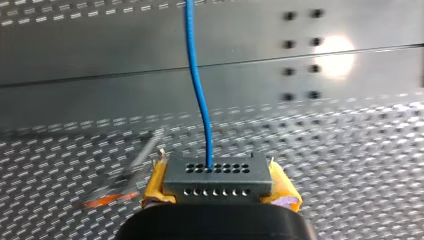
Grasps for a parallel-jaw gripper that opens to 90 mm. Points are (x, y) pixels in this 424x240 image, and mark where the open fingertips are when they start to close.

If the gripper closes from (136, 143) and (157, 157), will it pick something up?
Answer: Yes

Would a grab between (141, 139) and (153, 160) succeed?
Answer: Yes

